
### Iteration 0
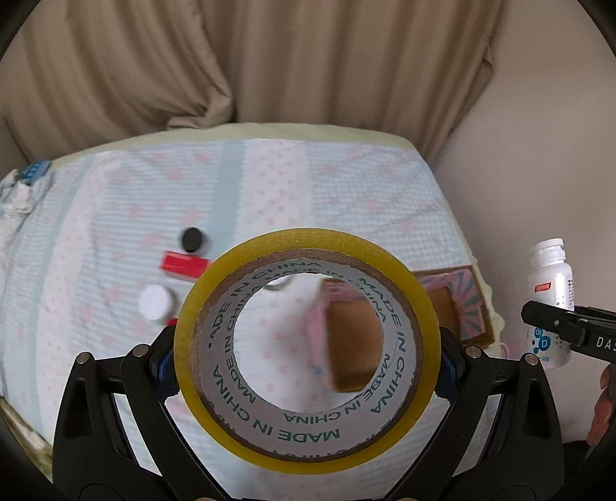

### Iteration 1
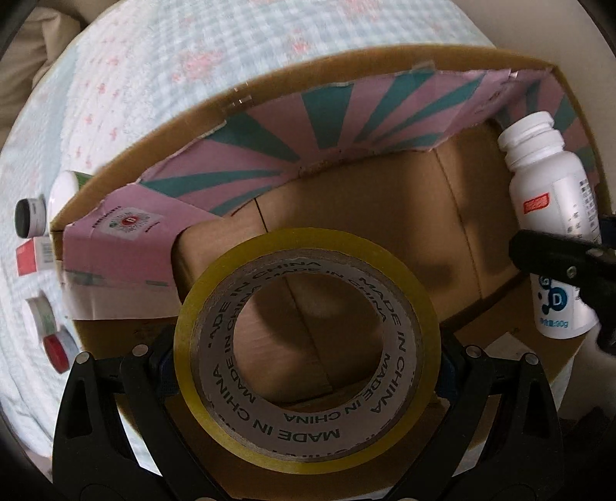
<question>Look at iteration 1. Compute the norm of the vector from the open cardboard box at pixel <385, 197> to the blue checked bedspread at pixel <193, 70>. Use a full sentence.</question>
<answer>A string stretched from the open cardboard box at pixel <385, 197> to the blue checked bedspread at pixel <193, 70> would measure 0.208 m.</answer>
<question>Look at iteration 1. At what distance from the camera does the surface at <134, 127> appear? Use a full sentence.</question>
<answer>The camera is separated from the surface at <134, 127> by 0.161 m.</answer>
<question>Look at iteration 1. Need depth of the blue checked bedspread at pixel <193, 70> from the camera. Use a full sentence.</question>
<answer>As far as I can tell, the blue checked bedspread at pixel <193, 70> is 0.160 m from the camera.</answer>
